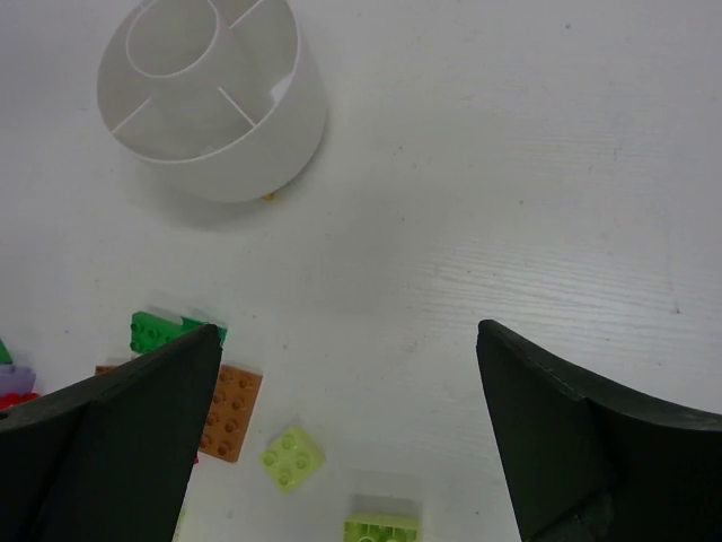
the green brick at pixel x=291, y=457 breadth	3.5cm
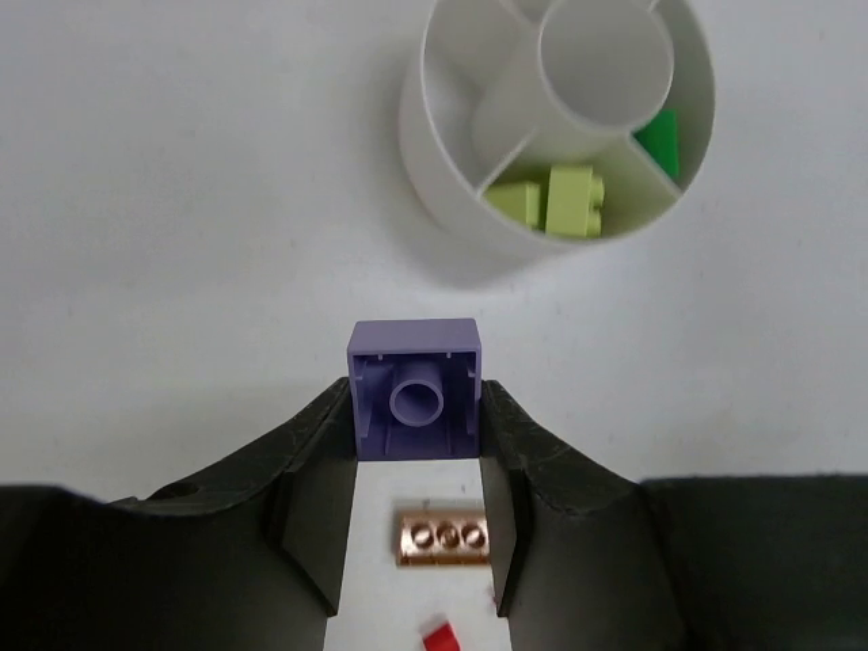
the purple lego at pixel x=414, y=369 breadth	3.1cm
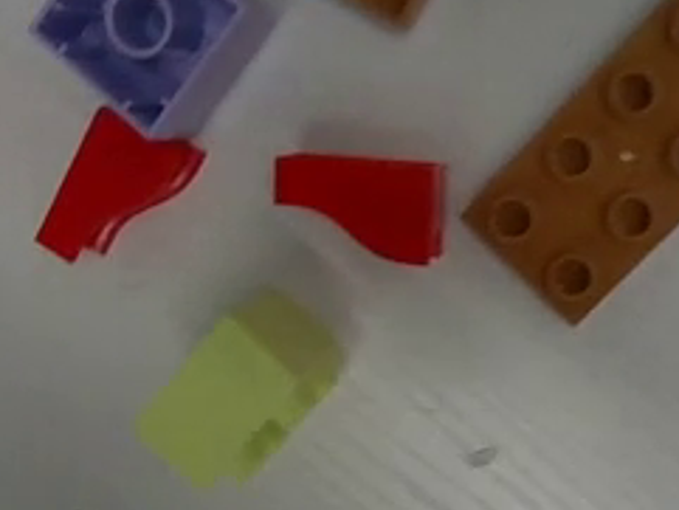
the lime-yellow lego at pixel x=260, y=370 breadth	2.4cm
